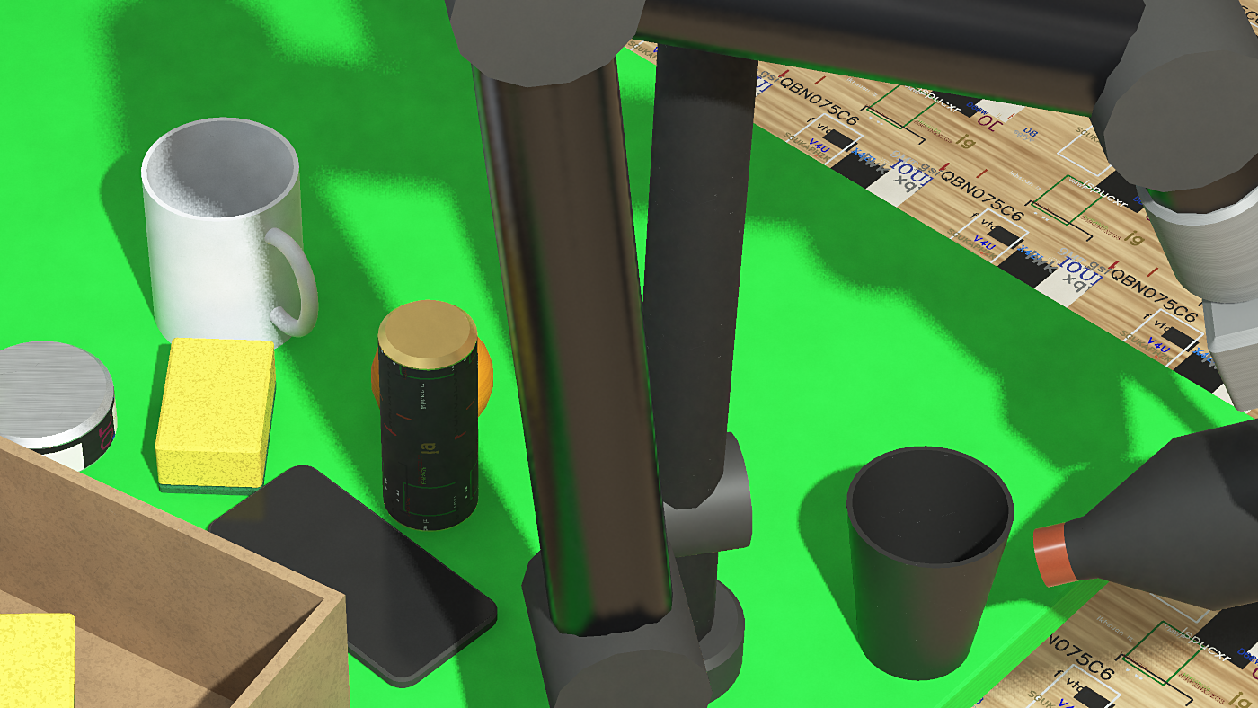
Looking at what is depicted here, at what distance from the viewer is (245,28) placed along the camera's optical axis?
234.1 cm

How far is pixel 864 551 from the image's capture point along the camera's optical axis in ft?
6.238

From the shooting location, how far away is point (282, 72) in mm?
2311

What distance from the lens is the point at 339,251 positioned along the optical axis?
2194mm

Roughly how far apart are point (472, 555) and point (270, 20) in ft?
1.582

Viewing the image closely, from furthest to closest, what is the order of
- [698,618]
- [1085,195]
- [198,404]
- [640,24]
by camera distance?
[1085,195] → [198,404] → [698,618] → [640,24]

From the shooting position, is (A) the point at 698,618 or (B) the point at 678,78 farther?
(A) the point at 698,618

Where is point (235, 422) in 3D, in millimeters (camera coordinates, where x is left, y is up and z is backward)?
(218, -38, -2037)

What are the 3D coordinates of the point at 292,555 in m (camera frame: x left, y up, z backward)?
(0.184, -0.110, -2.006)

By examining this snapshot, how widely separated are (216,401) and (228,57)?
1.134ft

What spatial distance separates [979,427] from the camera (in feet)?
6.895

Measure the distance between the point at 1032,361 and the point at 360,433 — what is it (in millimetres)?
394

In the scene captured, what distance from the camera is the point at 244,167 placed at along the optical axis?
2.134m

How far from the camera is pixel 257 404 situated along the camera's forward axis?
6.718ft

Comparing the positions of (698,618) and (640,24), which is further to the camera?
(698,618)

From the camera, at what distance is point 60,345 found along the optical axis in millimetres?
2081

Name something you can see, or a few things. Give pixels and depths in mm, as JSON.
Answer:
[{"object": "can", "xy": [429, 414], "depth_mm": 1963}, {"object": "cup", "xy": [924, 526], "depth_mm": 1974}]

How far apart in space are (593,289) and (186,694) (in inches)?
19.08
